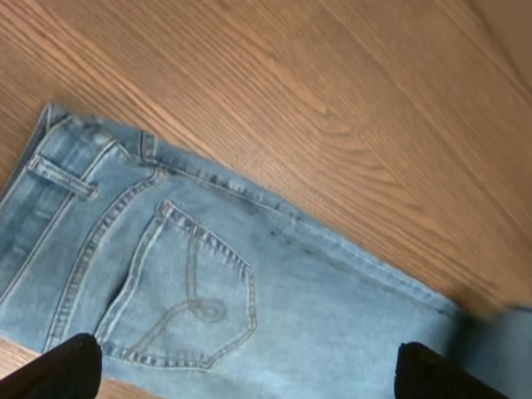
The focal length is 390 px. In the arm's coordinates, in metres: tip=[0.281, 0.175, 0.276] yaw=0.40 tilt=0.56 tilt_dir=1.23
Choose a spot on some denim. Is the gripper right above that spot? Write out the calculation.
Denim: at (138, 250)
Where the gripper would land: (131, 241)
Gap right in the image ≈ 0.006 m
Gap up in the image ≈ -0.008 m
Image right, in the arm's axes = (cos(yaw), sin(yaw)) = (cos(0.40), sin(0.40)) = (0.921, 0.389)
Image up, in the arm's axes = (-sin(yaw), cos(yaw)) = (-0.389, 0.921)
Move = gap right · image right + gap up · image up = 0.006 · (0.921, 0.389) + (-0.008) · (-0.389, 0.921) = (0.009, -0.005) m
Target = tip + move = (0.281, 0.175) + (0.009, -0.005) = (0.290, 0.170) m
Length of the move = √(0.009² + (-0.005)²) = 0.010 m
Lined up (within 0.02 m)? 0.010 < 0.02, so yes
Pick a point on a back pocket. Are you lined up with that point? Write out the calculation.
Back pocket: at (179, 319)
Where the gripper would land: (131, 241)
Gap right in the image ≈ 0.044 m
Gap up in the image ≈ -0.074 m
Image right, in the arm's axes = (cos(yaw), sin(yaw)) = (cos(0.40), sin(0.40)) = (0.921, 0.389)
Image up, in the arm's axes = (-sin(yaw), cos(yaw)) = (-0.389, 0.921)
Move = gap right · image right + gap up · image up = 0.044 · (0.921, 0.389) + (-0.074) · (-0.389, 0.921) = (0.069, -0.051) m
Target = tip + move = (0.281, 0.175) + (0.069, -0.051) = (0.350, 0.124) m
Length of the move = √(0.069² + (-0.051)²) = 0.086 m
Lined up (within 0.02 m)? 0.086 ≥ 0.02, so no
